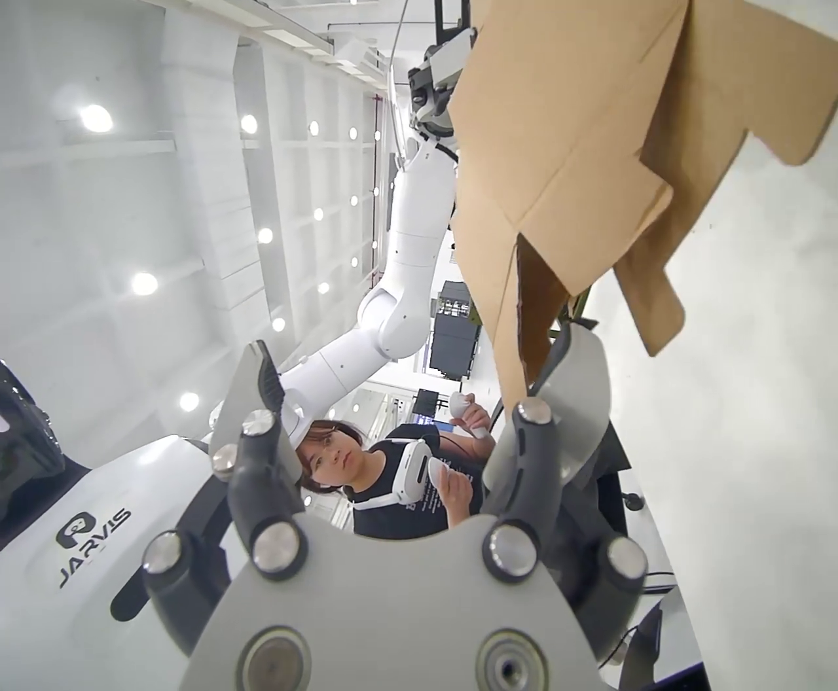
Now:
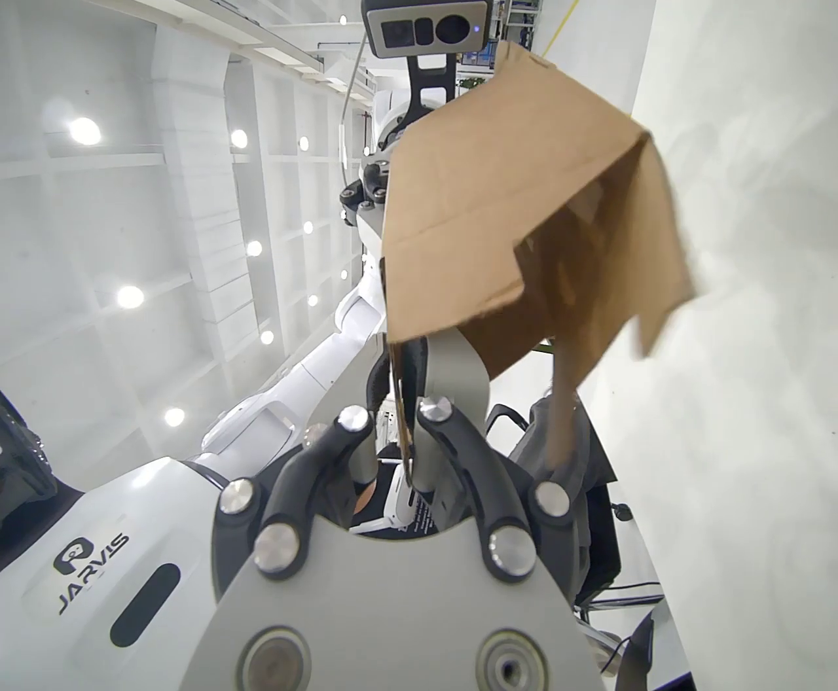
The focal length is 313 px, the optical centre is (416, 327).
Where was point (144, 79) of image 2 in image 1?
[154, 65]
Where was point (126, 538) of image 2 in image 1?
[128, 513]
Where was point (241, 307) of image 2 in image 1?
[253, 294]
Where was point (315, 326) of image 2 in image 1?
[325, 314]
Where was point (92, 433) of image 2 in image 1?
[110, 416]
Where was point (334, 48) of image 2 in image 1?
[344, 29]
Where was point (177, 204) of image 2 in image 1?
[188, 191]
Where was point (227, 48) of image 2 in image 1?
[236, 31]
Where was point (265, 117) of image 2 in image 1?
[275, 101]
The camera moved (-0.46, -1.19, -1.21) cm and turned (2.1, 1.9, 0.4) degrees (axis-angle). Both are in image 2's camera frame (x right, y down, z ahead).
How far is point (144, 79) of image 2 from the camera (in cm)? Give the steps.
Match in image 1: (154, 65)
Lens distortion: too large to triangulate
Depth: about 289.4 cm
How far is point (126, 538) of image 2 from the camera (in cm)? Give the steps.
Match in image 1: (128, 513)
Lens distortion: too large to triangulate
Depth: about 25.3 cm
